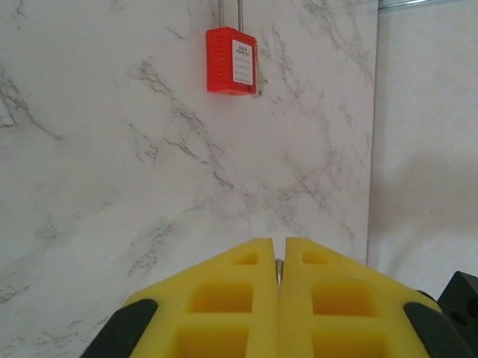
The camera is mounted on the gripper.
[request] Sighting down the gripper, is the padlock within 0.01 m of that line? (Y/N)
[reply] N.
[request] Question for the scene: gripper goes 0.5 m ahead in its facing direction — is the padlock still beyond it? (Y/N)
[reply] N.
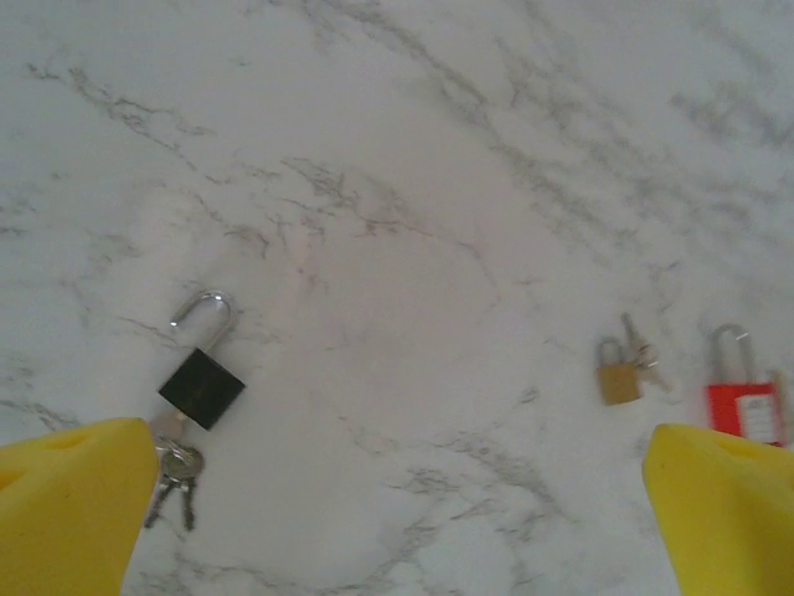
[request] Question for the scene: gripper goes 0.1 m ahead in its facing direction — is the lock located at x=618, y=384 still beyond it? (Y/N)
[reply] Y.
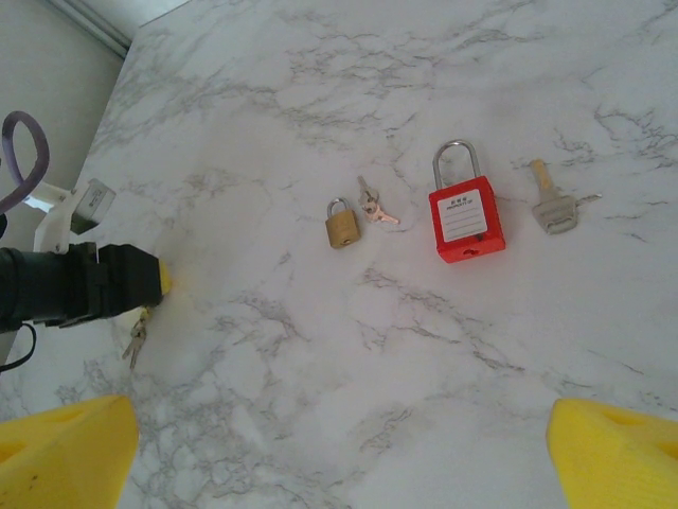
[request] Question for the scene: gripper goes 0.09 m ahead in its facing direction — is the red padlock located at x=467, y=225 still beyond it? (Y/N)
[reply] Y.
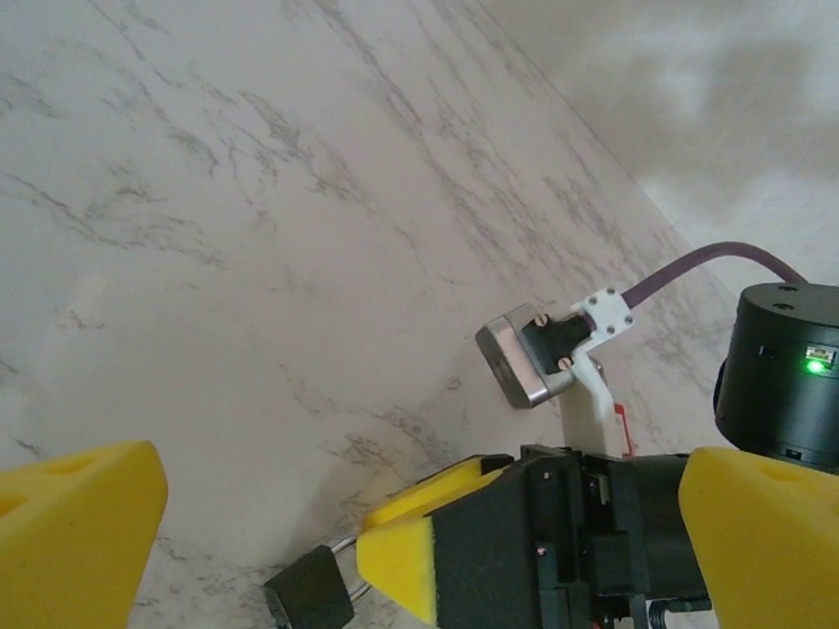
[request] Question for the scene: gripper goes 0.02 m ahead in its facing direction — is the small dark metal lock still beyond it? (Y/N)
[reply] Y.
